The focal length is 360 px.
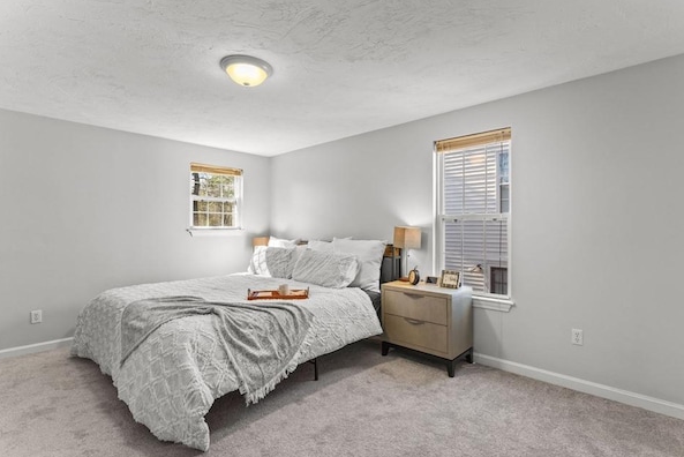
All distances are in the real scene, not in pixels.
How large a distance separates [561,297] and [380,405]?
1.66 meters

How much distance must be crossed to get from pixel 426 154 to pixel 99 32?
277 cm

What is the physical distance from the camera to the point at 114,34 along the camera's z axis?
7.08 ft

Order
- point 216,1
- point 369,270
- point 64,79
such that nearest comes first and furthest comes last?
point 216,1 < point 64,79 < point 369,270

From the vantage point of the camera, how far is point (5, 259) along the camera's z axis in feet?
11.6

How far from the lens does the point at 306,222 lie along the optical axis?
5.09 metres

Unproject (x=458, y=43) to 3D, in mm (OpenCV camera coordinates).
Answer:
(728, -1153, 2234)

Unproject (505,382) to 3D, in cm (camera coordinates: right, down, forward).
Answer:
(131, 123, 285)

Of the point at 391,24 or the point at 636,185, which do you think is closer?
the point at 391,24

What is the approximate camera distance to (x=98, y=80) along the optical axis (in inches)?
111

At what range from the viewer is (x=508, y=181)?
3168 millimetres

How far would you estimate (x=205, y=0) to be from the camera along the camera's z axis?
1846mm

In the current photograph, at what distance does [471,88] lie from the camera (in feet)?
9.59

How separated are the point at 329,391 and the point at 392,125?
2.76 metres

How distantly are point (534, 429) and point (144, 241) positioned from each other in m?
4.32

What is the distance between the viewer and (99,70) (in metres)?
2.66

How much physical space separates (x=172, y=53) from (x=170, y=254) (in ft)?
9.38

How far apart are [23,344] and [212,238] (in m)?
2.19

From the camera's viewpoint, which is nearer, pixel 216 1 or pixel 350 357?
pixel 216 1

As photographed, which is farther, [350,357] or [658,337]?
[350,357]

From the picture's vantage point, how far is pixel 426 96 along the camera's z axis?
3113 mm

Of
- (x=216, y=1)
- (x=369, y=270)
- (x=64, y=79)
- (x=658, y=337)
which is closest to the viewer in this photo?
(x=216, y=1)

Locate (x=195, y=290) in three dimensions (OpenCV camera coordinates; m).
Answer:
(-1.36, 0.57, 3.40)
